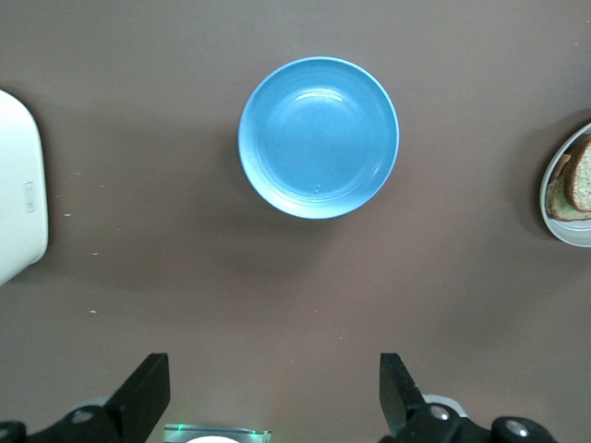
true width of the blue plate: 0.20 meters
